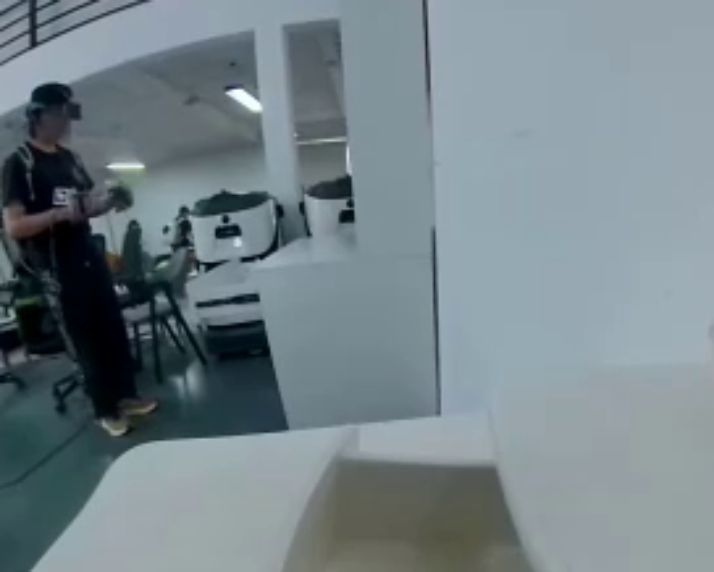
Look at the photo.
Please tell me the depth of pixel column 114, row 397 as seen from the camera. [metres] Just the number.
2.01
Please tell me the depth of pixel column 660, row 358 as seen from the camera. [metres] Just the number.
0.22
Please tell me the depth of pixel column 227, row 292 as seen from the camera. [metres] Just the number.
1.39
Please tell me the depth of pixel column 282, row 145 as seen from the camera. [metres] Just the number.
3.20
Please tell me the depth of pixel column 145, row 368 as seen from the camera. [metres] Just the number.
2.74
